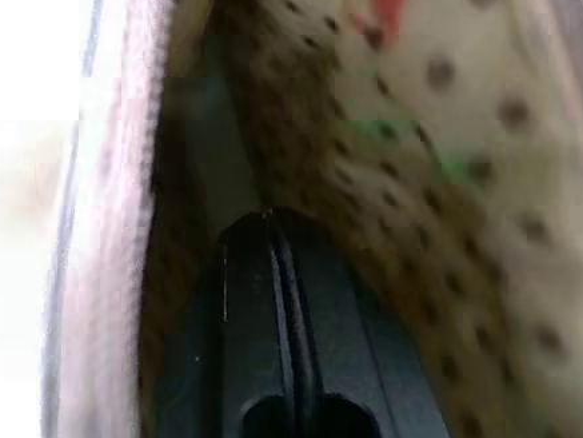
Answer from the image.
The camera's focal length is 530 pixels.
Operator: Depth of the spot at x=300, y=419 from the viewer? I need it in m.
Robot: 0.061 metres
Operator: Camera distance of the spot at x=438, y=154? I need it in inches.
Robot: 2.8 inches
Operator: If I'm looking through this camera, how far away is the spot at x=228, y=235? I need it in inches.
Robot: 3.0 inches
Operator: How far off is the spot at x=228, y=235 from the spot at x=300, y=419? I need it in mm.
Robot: 28 millimetres
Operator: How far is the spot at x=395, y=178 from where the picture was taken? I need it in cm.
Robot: 8.1 centimetres
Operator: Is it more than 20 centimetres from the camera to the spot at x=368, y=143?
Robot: Nope
